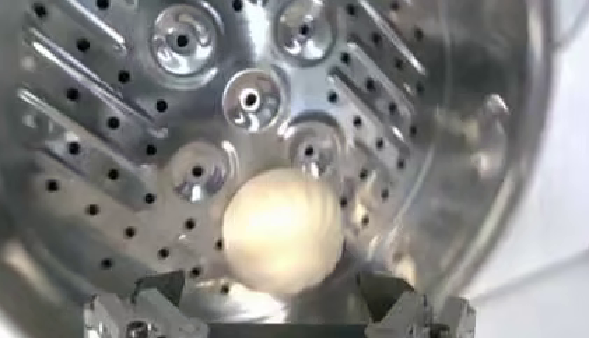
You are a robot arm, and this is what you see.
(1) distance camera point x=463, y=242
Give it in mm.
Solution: 281 mm.
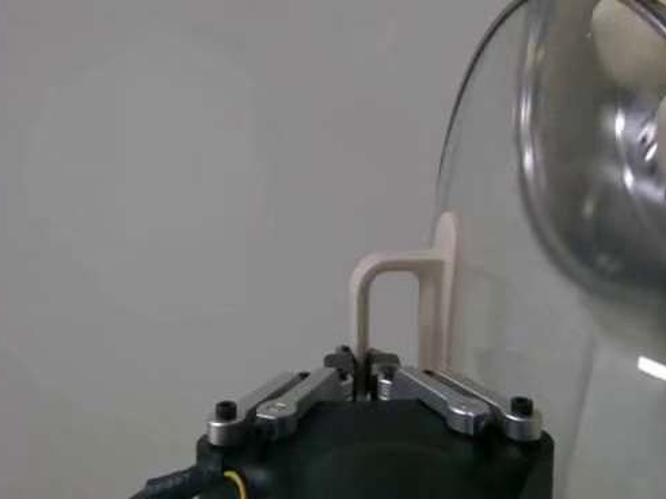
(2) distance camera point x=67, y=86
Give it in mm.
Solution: 523 mm.
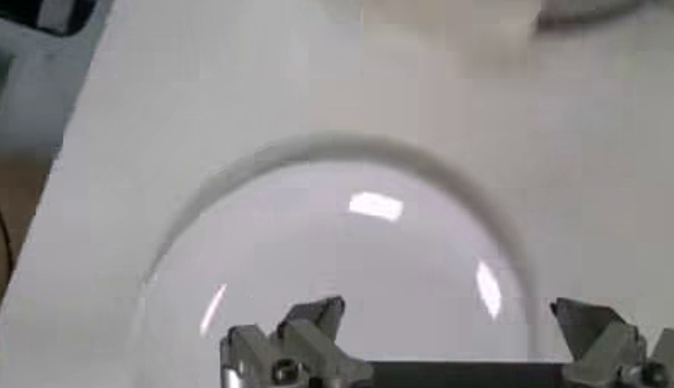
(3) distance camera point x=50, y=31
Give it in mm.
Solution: 965 mm.
